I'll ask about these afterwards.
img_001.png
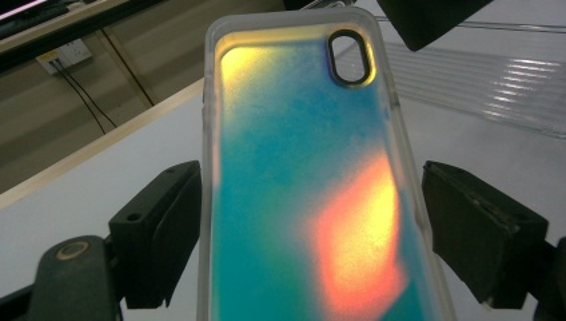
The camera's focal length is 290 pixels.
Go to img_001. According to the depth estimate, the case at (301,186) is 0.086 metres from the camera.
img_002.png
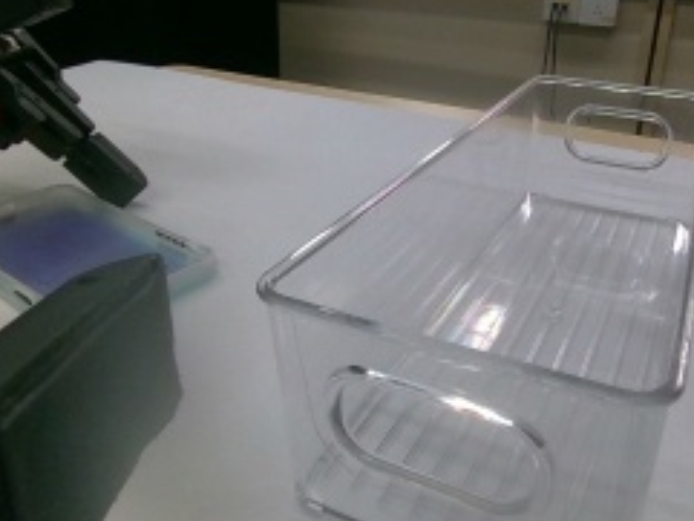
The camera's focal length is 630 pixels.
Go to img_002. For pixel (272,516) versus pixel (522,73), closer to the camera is pixel (272,516).
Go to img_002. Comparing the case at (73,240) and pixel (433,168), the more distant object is the case at (73,240).
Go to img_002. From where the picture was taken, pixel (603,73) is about 1.428 metres away.
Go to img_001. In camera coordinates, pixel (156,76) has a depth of 1.388 metres.
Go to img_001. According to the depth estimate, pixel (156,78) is 1.390 metres from the camera.
